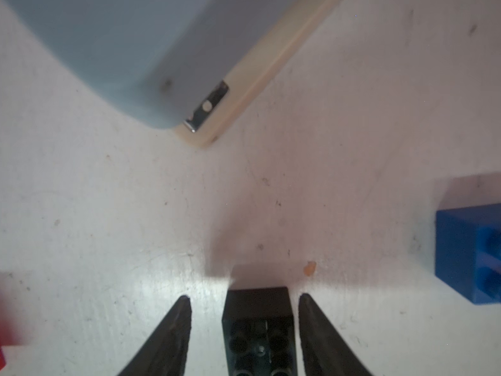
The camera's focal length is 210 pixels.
> In a mirror-image copy of this picture, where would the blue lego brick at x=496, y=255 be relative to the black lego brick at x=258, y=321: right or left?
[A] right [B] left
B
> If I want to set a napkin beside the blue lego brick at x=496, y=255 on the side facing the black lego brick at x=258, y=321, which side of the blue lego brick at x=496, y=255 is that in the image, left or right?
[A] left [B] right
A
> Which side of the photo, bottom or top, should a crop start from so that the blue lego brick at x=496, y=255 disappears before the black lego brick at x=258, y=321?
[A] top [B] bottom
A
